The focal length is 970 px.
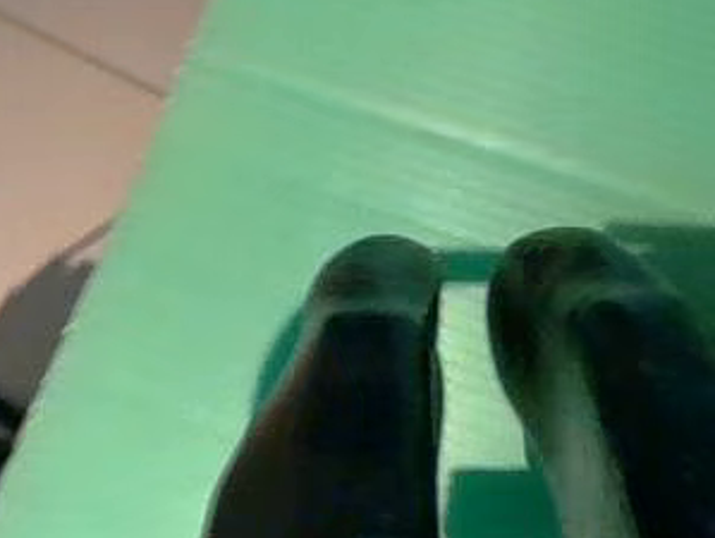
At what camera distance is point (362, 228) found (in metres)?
0.16

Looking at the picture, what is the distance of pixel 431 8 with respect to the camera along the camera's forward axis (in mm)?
164

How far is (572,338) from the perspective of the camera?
8.0 cm

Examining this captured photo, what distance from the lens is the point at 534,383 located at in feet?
0.30

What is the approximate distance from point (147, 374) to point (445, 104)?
67 mm

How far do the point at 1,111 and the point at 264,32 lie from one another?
725mm

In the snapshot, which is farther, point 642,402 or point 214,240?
point 214,240

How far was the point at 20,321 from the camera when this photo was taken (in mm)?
791

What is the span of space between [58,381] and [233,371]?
3.1cm

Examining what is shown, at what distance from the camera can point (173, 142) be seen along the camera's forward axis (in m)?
0.17

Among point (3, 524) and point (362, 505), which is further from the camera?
point (3, 524)

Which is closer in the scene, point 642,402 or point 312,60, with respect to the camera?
point 642,402

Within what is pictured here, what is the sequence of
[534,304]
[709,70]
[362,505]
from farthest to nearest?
[709,70] → [534,304] → [362,505]

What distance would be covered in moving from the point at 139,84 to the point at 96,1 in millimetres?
96

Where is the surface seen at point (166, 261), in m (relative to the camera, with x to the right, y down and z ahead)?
(-0.032, -0.001, 0.167)

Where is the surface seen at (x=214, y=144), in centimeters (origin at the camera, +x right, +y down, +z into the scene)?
(-2.5, -2.2, 16.9)

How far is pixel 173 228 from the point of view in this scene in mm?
168

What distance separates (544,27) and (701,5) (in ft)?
0.08

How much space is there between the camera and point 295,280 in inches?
6.32

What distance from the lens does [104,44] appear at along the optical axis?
32.26 inches

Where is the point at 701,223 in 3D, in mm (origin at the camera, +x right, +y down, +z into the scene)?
(53, -7, 146)

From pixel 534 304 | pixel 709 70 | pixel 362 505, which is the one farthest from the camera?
pixel 709 70

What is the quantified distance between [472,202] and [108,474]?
74 millimetres
